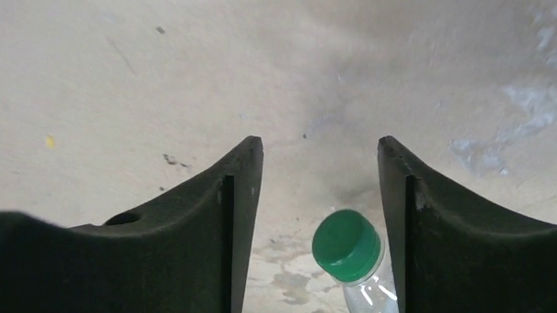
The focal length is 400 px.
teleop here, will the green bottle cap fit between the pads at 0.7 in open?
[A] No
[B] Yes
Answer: A
